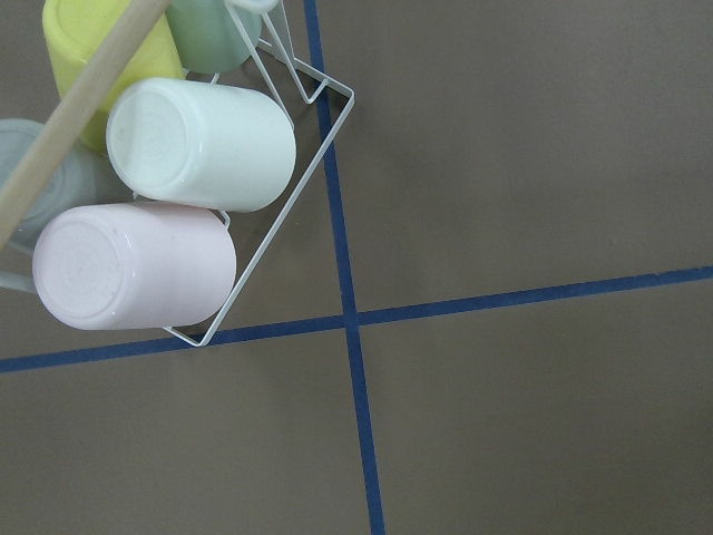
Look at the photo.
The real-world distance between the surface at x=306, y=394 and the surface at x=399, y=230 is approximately 14.1 centimeters.
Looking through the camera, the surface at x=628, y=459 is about 37.3 centimeters away.
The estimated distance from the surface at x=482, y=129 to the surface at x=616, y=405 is 23.0 centimeters.
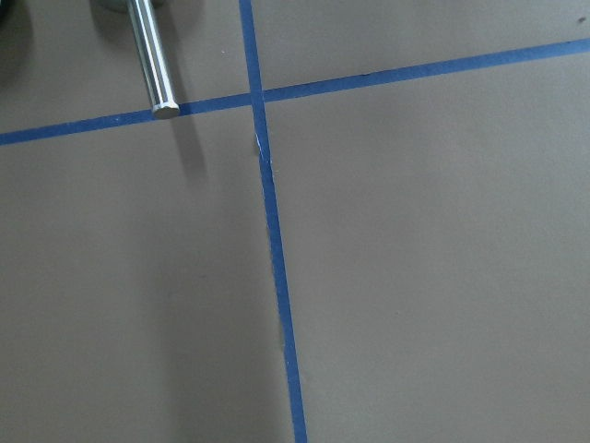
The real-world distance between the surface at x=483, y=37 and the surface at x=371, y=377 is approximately 28.0 centimeters.
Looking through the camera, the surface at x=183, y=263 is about 34.7 centimeters away.
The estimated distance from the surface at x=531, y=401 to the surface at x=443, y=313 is 9.4 centimeters.
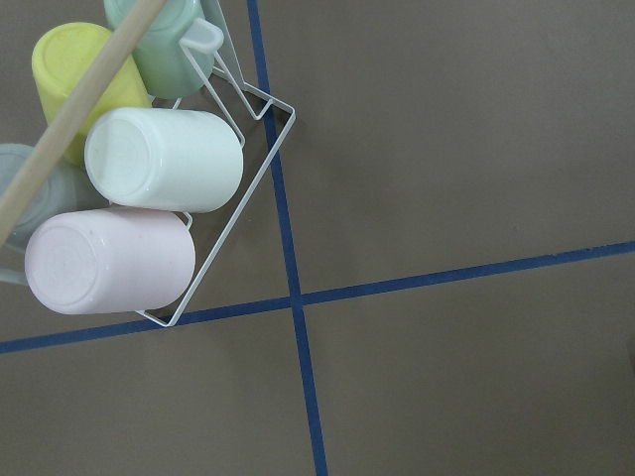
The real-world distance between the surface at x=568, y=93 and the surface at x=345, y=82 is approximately 21.1 centimeters.
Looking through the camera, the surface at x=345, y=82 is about 44.2 centimeters away.
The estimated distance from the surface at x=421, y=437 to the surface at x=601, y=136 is 32.1 centimeters.
